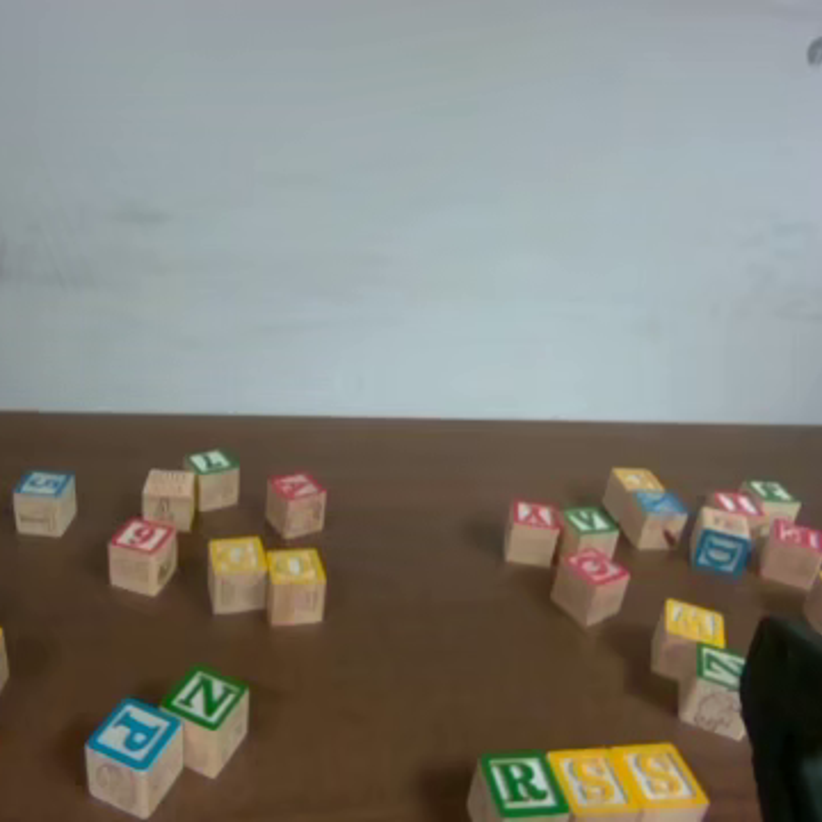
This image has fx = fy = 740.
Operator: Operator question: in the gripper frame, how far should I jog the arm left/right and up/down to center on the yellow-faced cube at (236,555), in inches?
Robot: left: 2.1 in, down: 7.5 in
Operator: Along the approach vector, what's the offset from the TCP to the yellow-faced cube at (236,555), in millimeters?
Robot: 276 mm
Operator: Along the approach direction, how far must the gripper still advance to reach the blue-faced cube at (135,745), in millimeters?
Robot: 143 mm
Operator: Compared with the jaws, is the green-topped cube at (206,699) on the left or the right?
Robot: left
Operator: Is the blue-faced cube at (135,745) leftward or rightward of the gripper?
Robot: left
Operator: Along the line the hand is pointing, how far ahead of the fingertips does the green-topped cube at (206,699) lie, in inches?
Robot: 6.7 in
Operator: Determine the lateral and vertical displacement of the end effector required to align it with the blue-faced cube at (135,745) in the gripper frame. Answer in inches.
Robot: left: 3.2 in, down: 7.3 in
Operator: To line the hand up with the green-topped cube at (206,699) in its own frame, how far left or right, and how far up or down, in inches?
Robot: left: 2.2 in, down: 7.4 in
